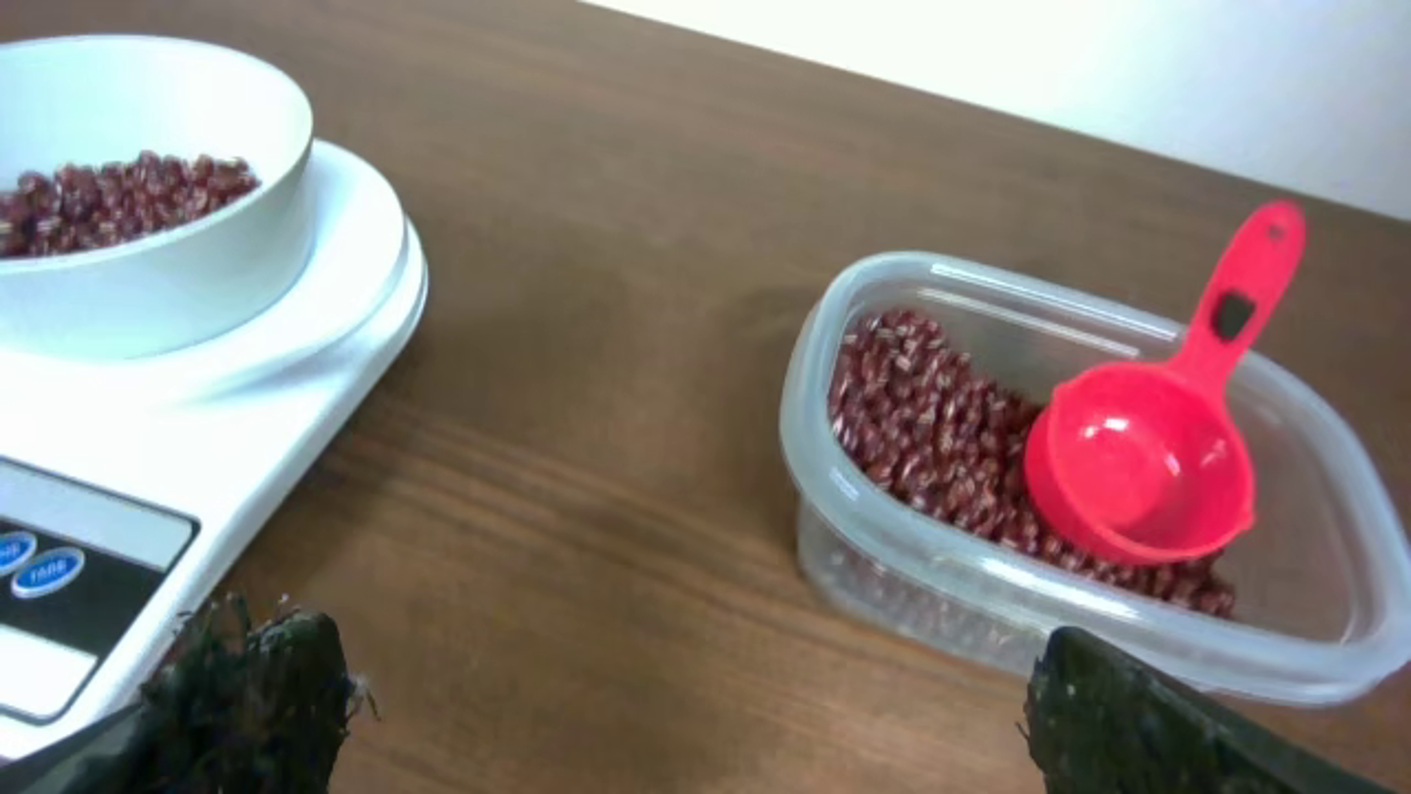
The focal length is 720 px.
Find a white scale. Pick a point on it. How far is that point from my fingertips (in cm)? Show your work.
Where the fingertips would meet: at (697, 658), depth ≈ 9.5 cm
White scale: at (159, 448), depth ≈ 20.9 cm
Forward = object depth - fingertip depth = 20.9 - 9.5 = 11.4 cm
Right of the fingertips ≈ -15.9 cm
Down from the fingertips ≈ -1.9 cm
Distance = sqrt(forward^2 + right^2 + down^2) = sqrt(11.4^2 + (-15.9)^2 + (-1.9)^2) = 19.7 cm
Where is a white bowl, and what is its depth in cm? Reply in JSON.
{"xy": [111, 95], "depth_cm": 24.2}
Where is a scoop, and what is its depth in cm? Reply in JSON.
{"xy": [1138, 473], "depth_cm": 22.0}
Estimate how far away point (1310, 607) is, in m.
0.186
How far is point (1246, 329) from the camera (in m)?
0.222
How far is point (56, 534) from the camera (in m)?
0.191
